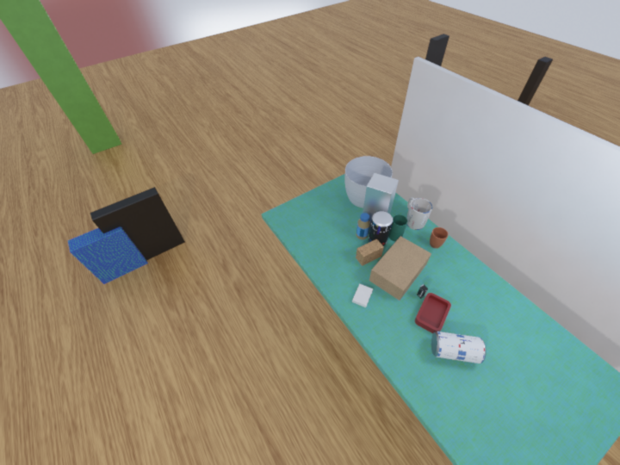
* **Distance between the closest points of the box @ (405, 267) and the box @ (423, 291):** 0.029 m
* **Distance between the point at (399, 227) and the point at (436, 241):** 0.130 m
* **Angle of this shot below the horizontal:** 51°
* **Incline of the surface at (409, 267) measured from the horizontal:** 0°
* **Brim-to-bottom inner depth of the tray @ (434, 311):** 0.017 m
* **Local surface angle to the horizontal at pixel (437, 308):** 0°
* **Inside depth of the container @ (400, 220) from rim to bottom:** 0.086 m
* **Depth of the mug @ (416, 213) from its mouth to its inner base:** 0.088 m
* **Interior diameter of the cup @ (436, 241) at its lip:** 0.047 m
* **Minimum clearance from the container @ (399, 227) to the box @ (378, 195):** 0.021 m
